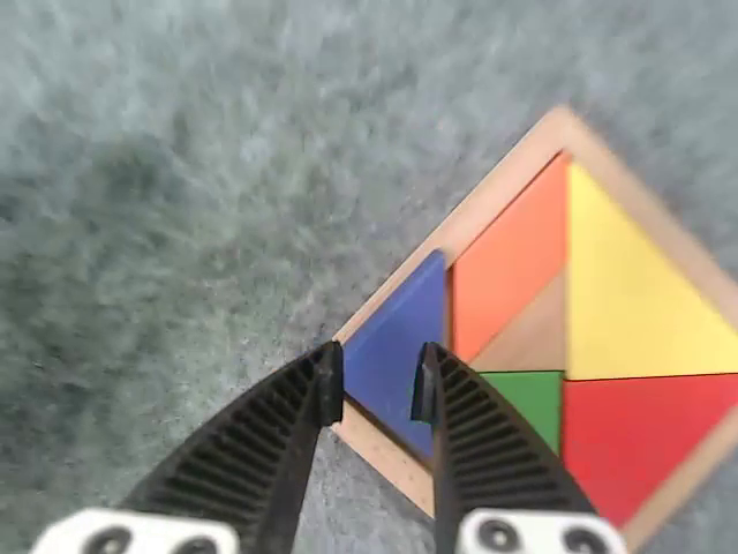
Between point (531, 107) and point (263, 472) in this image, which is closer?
point (263, 472)

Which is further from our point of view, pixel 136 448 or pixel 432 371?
pixel 136 448

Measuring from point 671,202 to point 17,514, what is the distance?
0.759 ft

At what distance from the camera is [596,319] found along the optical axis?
0.166m

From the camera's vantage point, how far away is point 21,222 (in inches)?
6.15

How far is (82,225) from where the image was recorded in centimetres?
15.7

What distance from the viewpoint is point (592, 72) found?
0.170 m

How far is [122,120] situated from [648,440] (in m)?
0.193

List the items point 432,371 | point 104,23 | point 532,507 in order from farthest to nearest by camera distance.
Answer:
point 104,23 > point 432,371 > point 532,507

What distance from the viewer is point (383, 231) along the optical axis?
0.166 meters

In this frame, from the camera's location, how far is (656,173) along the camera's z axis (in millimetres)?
174

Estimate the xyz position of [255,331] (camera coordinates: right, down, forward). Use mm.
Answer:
(-34, 19, 165)

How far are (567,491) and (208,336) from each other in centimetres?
11.5

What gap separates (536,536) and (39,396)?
14.9 centimetres

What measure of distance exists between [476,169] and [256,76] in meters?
0.074

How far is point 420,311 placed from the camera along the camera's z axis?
0.528 ft

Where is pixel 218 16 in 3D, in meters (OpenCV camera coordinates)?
(-0.044, -0.077, 0.159)

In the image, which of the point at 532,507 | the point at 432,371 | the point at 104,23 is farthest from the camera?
the point at 104,23

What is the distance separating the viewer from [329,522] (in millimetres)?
171

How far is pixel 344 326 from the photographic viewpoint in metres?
0.167

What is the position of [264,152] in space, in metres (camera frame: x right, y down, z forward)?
(-0.030, -0.036, 0.161)

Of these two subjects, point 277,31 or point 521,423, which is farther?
point 277,31

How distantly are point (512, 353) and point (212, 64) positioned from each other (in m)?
0.128
